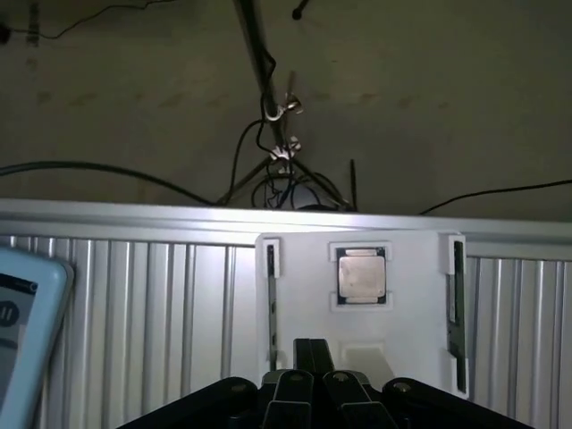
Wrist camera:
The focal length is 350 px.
Camera-to-white holder at x=411, y=268 range? Use cm. Reply in plain English.
Answer:
By my estimate, the white holder at x=411, y=268 is 33 cm from the camera.
From this vantage point, how far off is the point at x=267, y=89? Use cm. Reply in plain English.
Answer:
The distance from the camera to the point at x=267, y=89 is 41 cm.
How far off is the dark floor at x=466, y=98 from whoever took this picture? Use cm. Reply in plain English.
Answer:
The dark floor at x=466, y=98 has a depth from the camera of 122 cm.
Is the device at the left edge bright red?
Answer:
No, it's light blue.
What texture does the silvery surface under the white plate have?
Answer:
Parallel ridges and grooves.
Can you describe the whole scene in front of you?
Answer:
A white plate holding a square computer chip and two thin dark sticks lies on a ridged, silvery surface, with my black gripper reaching in from below. A light blue device with a screen is partly visible at the left. Beyond the edge of the surface, there is a dim floor with black cables and a pole-like stand.
What's the range from the camera to pixel x=440, y=161? Use cm. Reply in plain English.
Answer:
From the viewpoint of this photo, pixel x=440, y=161 is 121 cm away.
